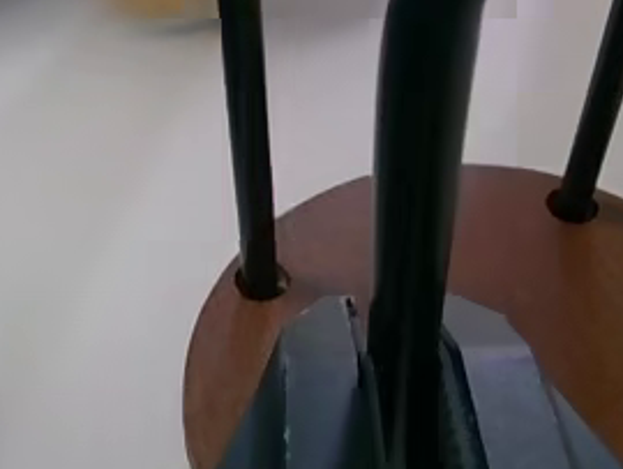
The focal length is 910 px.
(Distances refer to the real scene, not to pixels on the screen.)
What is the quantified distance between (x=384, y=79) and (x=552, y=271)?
101 mm

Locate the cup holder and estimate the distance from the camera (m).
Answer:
[608,340], 0.147 m

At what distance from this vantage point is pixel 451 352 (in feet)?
0.262

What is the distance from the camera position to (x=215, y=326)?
0.153m

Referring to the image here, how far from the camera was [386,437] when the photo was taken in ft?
0.271

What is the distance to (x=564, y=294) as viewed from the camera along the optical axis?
6.05 inches

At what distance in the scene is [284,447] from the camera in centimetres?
6.9

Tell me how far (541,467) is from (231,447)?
0.024 metres

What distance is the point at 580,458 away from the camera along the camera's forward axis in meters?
0.071

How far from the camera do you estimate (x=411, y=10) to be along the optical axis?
0.202 ft

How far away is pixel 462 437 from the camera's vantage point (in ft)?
0.236

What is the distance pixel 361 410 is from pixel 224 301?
8.6cm

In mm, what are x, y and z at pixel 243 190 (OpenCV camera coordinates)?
(-10, -6, 136)

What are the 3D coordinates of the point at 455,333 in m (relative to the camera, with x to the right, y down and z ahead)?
(0.013, 0.009, 0.082)
